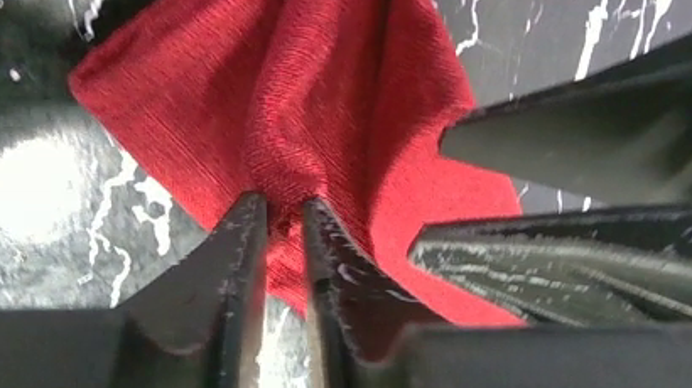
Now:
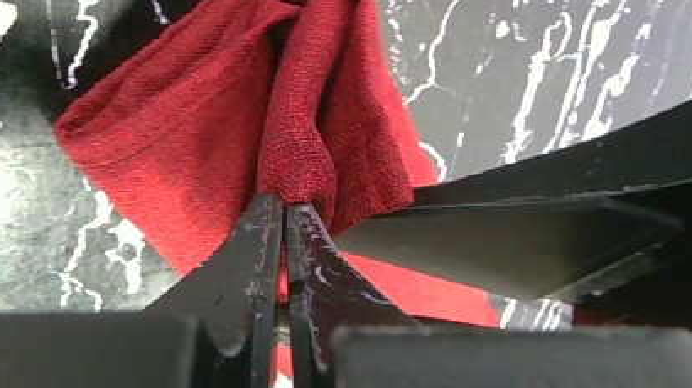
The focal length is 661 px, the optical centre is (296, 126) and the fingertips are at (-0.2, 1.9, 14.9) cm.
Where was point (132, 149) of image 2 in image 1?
[142, 97]
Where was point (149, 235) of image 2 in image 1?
[174, 193]
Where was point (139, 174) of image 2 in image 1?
[153, 120]
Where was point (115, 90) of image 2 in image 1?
[131, 39]
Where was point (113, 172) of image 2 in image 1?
[127, 123]
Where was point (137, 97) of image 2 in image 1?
[151, 45]
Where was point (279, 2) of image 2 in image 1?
out of view
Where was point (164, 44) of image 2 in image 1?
out of view
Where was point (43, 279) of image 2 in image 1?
[69, 235]
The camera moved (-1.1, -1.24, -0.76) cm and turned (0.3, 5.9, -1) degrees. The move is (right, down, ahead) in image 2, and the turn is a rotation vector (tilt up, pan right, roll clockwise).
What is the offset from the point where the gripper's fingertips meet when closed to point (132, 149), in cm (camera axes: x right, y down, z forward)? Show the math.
Same point in image 1: (142, 97)
Lens distortion: small
Corrected for the turn = (142, 97) rotated by (-0.3, -5.9, 1) degrees = (69, 96)
Disparity in x = 69 - 132 = -63 px
Pixels from centre = 69 - 296 = -227 px
Depth = (focal length · move right - pixels from centre · move ahead) / disparity = (661 · (-1.1) - (-227) · (-0.76)) / (-63) = (-727.1 - 172.52) / (-63) = -899.62 / (-63) = 14.3 cm
Right of the camera = (x - centre x) · depth / focal length = (132 - 296) · 14.3 / 661 = -3.5 cm
Down from the camera = (y - centre y) · depth / focal length = (149 - 126) · 14.3 / 661 = 0.5 cm
From the fingertips = (right, down, depth) - fingertips = (-3.5, 0.5, 14.3) - (-0.2, 1.9, 14.9) = (-3.3, -1.4, -0.6) cm
If I closed now, would that point be between the fingertips? maybe
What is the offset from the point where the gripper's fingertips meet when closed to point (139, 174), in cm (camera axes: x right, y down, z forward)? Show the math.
Same point in image 1: (153, 120)
Lens distortion: small
Corrected for the turn = (153, 120) rotated by (-0.3, -5.9, 1) degrees = (80, 120)
Disparity in x = 80 - 139 = -59 px
Pixels from centre = 80 - 296 = -216 px
Depth = (focal length · move right - pixels from centre · move ahead) / disparity = (661 · (-1.1) - (-216) · (-0.76)) / (-59) = (-727.1 - 164.16) / (-59) = -891.26 / (-59) = 15.1 cm
Right of the camera = (x - centre x) · depth / focal length = (139 - 296) · 15.1 / 661 = -3.6 cm
Down from the camera = (y - centre y) · depth / focal length = (174 - 126) · 15.1 / 661 = 1.1 cm
From the fingertips = (right, down, depth) - fingertips = (-3.6, 1.1, 15.1) - (-0.2, 1.9, 14.9) = (-3.4, -0.8, 0.2) cm
If I closed now, would that point be between the fingertips? maybe
